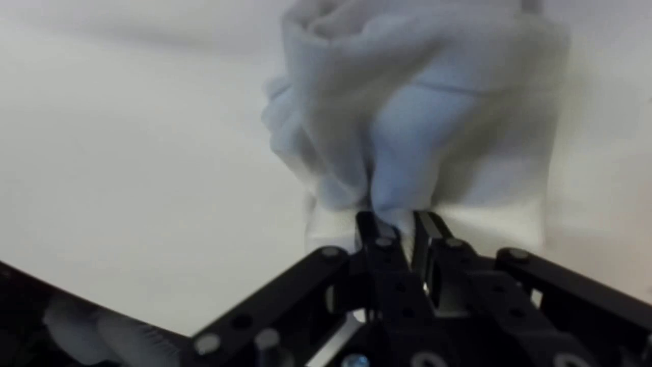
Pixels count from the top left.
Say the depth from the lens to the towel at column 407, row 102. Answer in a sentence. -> The z-distance from the camera to the towel at column 407, row 102 is 5.9 in.
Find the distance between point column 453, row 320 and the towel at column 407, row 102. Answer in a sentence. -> The 3D distance between point column 453, row 320 and the towel at column 407, row 102 comes to 3.4 in.
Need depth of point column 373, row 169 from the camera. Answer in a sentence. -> From the lens, point column 373, row 169 is about 6.7 in away.
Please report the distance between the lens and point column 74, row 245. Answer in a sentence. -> Point column 74, row 245 sits 9.4 in from the camera.
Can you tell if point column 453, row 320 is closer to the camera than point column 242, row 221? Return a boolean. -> true
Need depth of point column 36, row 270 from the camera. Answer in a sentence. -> From where the picture was taken, point column 36, row 270 is about 10.4 in away.
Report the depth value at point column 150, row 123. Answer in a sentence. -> In this image, the depth of point column 150, row 123 is roughly 6.5 in.
